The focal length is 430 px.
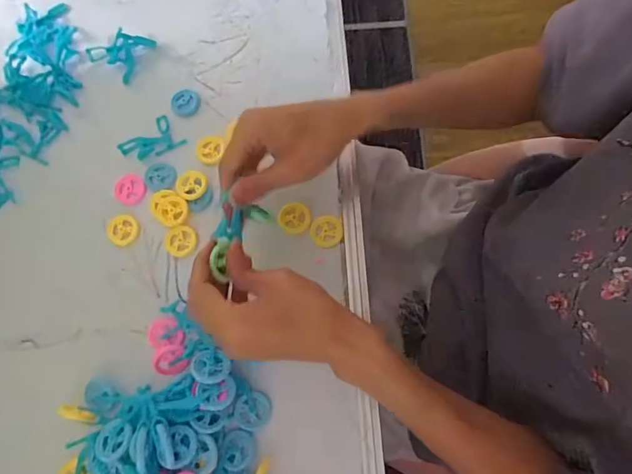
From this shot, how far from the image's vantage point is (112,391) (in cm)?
35.8

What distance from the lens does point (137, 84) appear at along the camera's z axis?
1.486ft

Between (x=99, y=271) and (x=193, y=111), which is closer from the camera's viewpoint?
(x=99, y=271)

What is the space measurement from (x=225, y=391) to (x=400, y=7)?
1100 mm

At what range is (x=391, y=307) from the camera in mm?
510

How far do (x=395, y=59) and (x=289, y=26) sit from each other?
0.672 m

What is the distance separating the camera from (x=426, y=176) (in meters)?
0.537

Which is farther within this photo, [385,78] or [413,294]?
[385,78]

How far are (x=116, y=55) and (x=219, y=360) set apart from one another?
340 millimetres

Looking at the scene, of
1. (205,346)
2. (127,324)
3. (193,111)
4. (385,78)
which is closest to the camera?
(205,346)

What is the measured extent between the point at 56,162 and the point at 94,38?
0.153m

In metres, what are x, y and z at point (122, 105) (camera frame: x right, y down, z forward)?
(-0.205, -0.139, 0.451)

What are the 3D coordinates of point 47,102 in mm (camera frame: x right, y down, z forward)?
(-283, -142, 450)

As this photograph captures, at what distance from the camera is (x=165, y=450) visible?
11.82 inches

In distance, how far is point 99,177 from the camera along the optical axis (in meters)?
0.429

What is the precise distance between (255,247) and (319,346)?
24.7 centimetres

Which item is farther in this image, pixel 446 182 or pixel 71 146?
pixel 446 182

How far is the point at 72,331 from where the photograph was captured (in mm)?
384

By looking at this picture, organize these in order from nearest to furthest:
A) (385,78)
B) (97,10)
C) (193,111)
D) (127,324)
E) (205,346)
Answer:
(205,346)
(127,324)
(193,111)
(97,10)
(385,78)

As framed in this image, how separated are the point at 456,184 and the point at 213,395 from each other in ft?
1.240

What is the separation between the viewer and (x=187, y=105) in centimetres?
44.0

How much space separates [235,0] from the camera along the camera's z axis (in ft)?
1.569

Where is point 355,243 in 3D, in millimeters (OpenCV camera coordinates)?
(36, 6, 393)
